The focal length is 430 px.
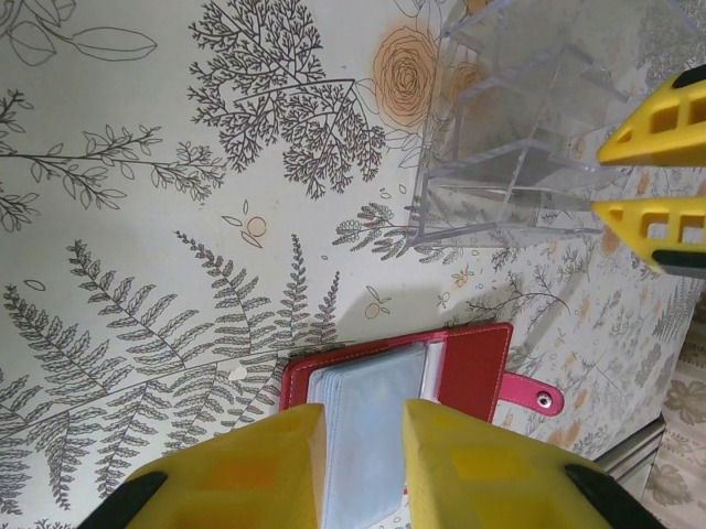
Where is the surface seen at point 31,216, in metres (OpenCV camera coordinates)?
(-0.088, -0.013, 0.115)

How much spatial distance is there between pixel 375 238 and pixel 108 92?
4.47 inches

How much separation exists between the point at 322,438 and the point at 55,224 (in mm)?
94

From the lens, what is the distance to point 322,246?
17.6 cm

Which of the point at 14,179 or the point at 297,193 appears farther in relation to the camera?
the point at 297,193

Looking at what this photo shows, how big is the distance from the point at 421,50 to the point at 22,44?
0.139 m

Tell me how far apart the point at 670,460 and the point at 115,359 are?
2.652 ft

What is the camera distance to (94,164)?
12.1 centimetres

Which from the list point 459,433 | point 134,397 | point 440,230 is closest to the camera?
point 459,433

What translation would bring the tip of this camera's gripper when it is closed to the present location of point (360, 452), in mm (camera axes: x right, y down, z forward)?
(0, 55, 110)

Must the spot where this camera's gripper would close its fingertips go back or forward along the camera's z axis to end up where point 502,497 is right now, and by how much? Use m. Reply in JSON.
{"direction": "back", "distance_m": 0.036}

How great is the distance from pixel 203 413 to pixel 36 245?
3.24 inches

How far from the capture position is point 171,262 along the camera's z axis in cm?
14.1

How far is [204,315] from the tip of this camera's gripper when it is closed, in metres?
0.083

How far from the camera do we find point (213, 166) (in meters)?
0.141

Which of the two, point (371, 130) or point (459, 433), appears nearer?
point (459, 433)

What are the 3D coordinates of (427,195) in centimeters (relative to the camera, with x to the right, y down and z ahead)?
(3.4, -3.3, 20.4)

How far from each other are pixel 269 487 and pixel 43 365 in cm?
10.4

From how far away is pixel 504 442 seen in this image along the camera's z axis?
0.071 metres

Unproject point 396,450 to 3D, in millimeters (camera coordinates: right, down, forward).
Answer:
(21, 97, 224)

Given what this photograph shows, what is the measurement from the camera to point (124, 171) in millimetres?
125

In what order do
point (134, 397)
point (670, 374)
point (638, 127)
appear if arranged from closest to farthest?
point (134, 397)
point (638, 127)
point (670, 374)

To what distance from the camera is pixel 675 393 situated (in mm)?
651

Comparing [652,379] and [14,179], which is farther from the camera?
[652,379]

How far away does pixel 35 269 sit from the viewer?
0.118 meters

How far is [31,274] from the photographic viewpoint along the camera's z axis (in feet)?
0.387

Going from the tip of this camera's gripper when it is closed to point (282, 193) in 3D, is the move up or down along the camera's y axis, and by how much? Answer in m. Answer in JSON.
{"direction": "up", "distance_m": 0.061}
